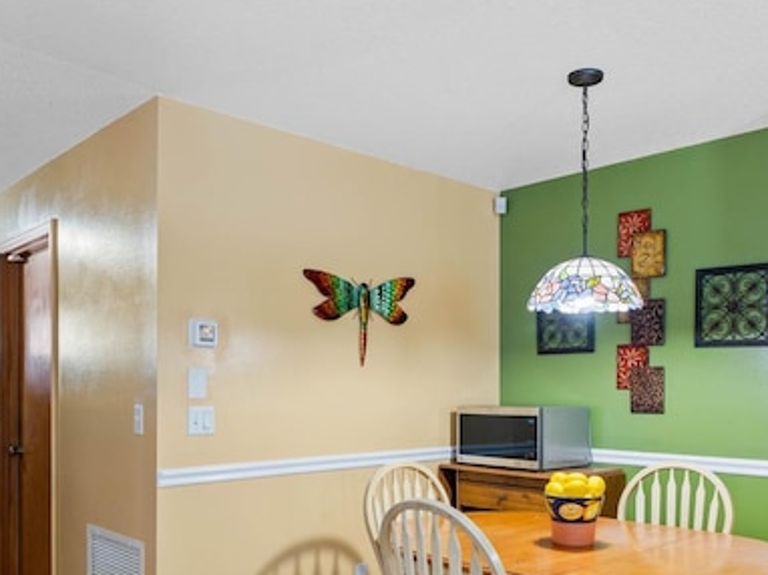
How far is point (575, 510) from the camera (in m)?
2.260
